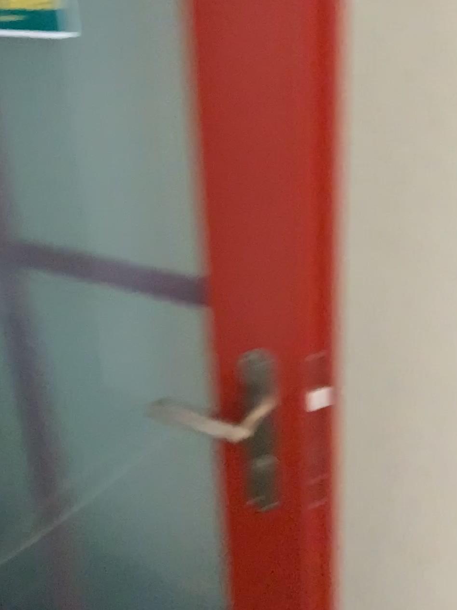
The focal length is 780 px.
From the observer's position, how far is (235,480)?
1.00m

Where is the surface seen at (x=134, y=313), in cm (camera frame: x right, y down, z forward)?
(-14, 1, 113)

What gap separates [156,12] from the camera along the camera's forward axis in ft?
3.72

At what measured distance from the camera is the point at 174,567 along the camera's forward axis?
4.01ft

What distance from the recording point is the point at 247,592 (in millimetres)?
1073

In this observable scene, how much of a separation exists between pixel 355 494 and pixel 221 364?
2.34 feet

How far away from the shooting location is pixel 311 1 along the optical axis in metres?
0.68

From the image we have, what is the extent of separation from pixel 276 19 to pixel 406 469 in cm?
96

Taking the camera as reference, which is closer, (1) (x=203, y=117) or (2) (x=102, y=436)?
(1) (x=203, y=117)

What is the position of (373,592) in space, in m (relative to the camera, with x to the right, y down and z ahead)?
(0.29, 0.57, 1.61)

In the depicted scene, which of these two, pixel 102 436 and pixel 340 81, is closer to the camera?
pixel 340 81

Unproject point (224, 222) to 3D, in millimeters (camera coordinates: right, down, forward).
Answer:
(-4, -85, 805)

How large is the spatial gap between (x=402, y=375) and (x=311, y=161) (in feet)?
2.22

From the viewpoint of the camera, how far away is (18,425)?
1253 millimetres

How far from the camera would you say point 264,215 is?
791 millimetres

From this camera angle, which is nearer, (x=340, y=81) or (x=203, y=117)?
(x=203, y=117)

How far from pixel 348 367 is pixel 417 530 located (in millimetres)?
363

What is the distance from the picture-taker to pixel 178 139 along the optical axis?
1220 mm

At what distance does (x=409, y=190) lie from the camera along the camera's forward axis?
1.17 meters

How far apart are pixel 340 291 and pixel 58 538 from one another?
0.67m

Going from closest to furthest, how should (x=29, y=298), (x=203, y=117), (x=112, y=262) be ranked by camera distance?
(x=203, y=117) → (x=112, y=262) → (x=29, y=298)

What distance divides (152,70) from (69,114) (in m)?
0.23

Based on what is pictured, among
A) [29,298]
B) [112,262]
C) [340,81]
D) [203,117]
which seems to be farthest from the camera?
[29,298]
